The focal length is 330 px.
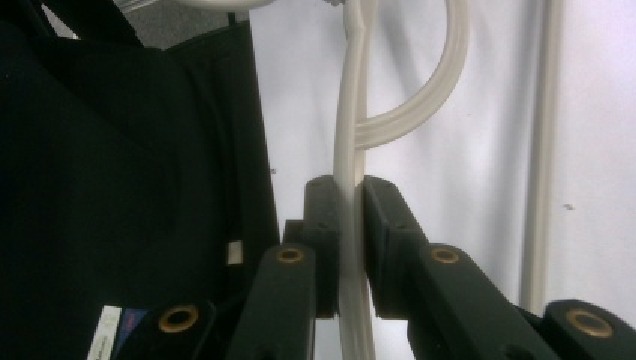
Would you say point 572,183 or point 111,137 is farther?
point 111,137

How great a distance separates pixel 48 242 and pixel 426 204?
0.226 metres

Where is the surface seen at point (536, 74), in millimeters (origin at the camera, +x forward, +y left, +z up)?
(174, -118, 57)

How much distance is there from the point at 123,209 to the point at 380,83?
187mm

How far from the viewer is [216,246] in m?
0.226

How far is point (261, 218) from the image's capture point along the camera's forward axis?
197 millimetres

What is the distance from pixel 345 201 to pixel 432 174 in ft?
0.323

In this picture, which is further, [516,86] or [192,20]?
[192,20]

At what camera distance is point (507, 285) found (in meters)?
0.150

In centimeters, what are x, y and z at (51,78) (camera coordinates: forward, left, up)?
(23.2, 19.0, 7.2)

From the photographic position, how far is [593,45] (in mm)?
172

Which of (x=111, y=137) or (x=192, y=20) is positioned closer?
(x=111, y=137)

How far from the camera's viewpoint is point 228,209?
23.6cm

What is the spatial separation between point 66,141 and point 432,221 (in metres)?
0.240

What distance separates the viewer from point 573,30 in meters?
0.176

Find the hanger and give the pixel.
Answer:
(353, 113)

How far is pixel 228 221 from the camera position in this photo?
9.14 inches

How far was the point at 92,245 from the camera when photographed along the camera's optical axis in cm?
20.7
